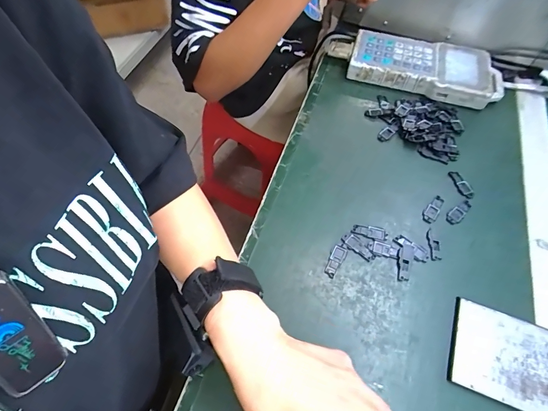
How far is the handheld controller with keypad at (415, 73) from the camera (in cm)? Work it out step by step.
Opposite edges: (351, 54), (503, 85)
Physical size ≈ 23.8 cm
Apparent size = sqrt((503 - 351)^2 + (85 - 54)^2) = 155 px
Focal length ≈ 340 px
Depth = focal length * physical size / apparent size = 340 * 23.8 / 155 = 52.2 cm
